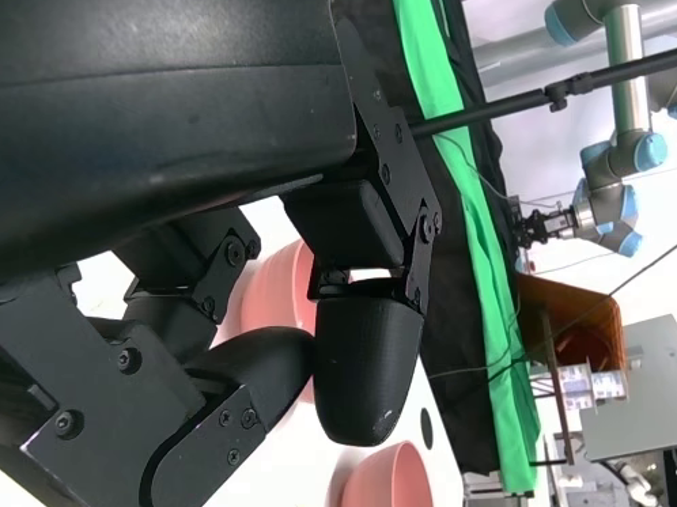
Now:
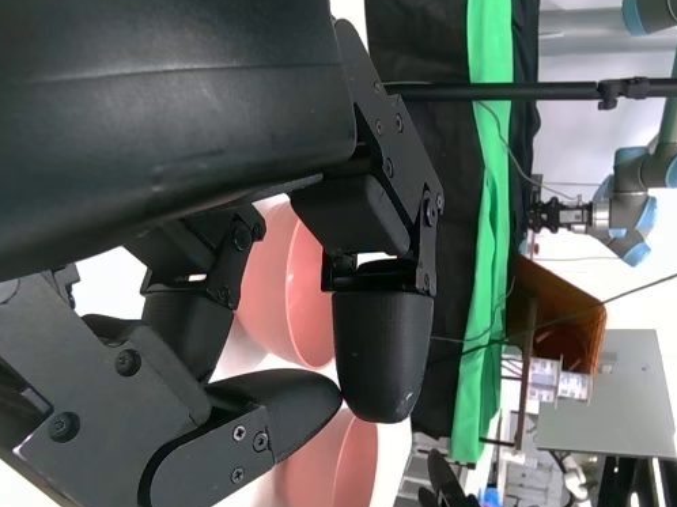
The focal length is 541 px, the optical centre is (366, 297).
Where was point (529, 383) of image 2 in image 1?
[563, 395]
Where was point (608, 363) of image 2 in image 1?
[635, 358]
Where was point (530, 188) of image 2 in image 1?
[510, 209]
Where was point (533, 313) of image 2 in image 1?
[546, 324]
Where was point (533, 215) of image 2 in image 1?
[520, 232]
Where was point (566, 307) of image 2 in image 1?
[577, 310]
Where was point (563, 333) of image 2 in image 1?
[582, 335]
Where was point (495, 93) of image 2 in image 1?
[451, 122]
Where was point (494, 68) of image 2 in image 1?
[443, 101]
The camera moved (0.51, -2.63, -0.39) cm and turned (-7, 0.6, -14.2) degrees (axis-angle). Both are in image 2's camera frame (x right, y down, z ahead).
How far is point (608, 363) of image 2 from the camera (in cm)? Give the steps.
In image 1: (635, 358)
Lens distortion: small
With the camera's turn undone = (635, 358) rotated by (7, -0.6, 14.2) degrees = (610, 354)
Parallax in y = 354 - 363 = -9 px, too small to triangulate
Depth ≈ 163.1 cm
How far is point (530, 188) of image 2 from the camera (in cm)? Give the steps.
In image 1: (510, 209)
Lens distortion: small
With the camera's turn undone = (510, 209) rotated by (7, -0.6, 14.2) degrees = (533, 179)
Parallax in y = 179 - 188 = -9 px, too small to triangulate
Depth ≈ 136.5 cm
